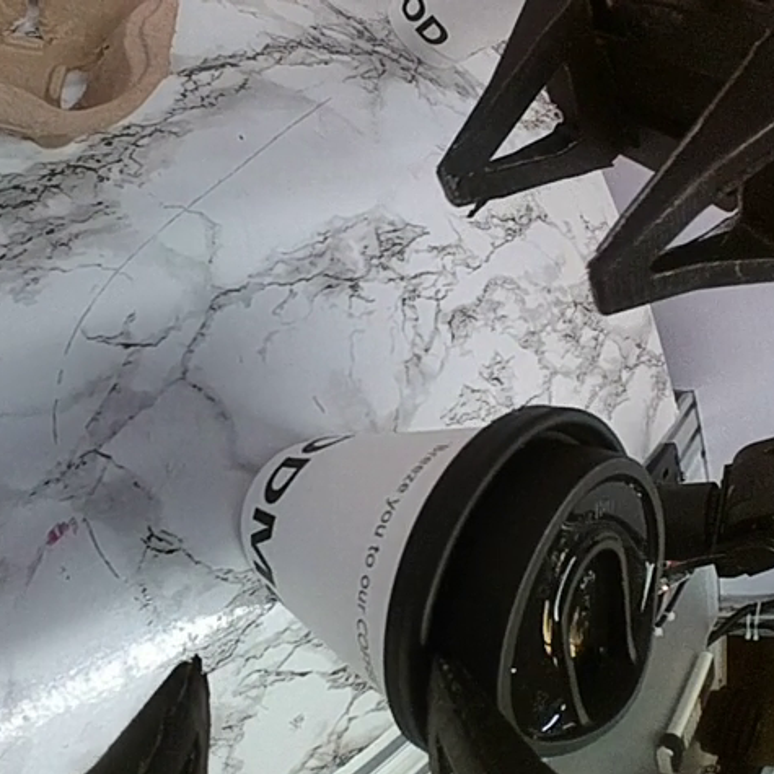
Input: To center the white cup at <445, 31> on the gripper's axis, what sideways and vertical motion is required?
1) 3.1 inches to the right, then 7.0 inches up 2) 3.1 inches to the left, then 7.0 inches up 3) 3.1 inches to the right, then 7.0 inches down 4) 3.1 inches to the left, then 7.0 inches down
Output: 1
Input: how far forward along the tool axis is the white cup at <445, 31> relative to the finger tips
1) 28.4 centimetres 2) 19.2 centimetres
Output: 1
